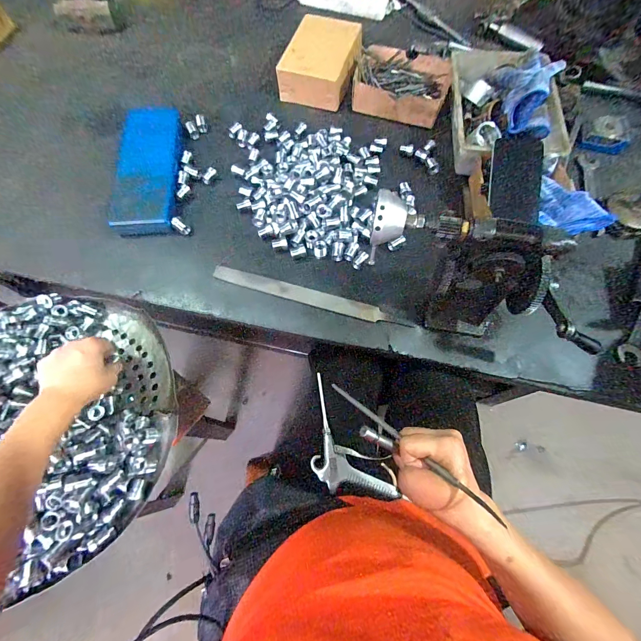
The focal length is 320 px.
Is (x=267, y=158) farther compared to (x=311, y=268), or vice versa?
(x=267, y=158)

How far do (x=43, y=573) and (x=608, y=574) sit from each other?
4.304ft

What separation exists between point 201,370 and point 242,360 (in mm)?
123

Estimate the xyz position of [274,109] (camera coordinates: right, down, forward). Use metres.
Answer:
(-0.088, -0.403, 0.627)

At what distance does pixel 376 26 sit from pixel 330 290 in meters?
0.672

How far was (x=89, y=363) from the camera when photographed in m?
0.404

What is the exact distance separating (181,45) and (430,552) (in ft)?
3.310

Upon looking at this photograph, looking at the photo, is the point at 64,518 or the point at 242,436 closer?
the point at 64,518

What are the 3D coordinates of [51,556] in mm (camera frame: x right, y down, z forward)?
(-295, 260, 354)

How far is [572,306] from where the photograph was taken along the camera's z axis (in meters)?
0.489

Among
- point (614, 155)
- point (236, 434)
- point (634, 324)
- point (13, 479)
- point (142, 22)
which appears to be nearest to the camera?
point (13, 479)

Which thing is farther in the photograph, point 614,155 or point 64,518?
point 614,155

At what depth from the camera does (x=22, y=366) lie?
435 mm

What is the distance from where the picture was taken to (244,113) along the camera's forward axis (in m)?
0.623

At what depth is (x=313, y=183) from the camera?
496 mm

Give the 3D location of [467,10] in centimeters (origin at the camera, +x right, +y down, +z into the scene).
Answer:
(33.9, -71.4, 74.9)

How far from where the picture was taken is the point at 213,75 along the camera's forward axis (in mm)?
688

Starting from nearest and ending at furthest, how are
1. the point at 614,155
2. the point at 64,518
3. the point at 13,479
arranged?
1. the point at 13,479
2. the point at 64,518
3. the point at 614,155

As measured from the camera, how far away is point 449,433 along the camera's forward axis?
30.0cm

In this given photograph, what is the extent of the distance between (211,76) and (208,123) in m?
0.163

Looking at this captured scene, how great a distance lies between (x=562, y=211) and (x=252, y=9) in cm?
81.3

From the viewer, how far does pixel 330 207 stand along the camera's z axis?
0.487 m

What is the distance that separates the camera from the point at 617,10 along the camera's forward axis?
664 millimetres
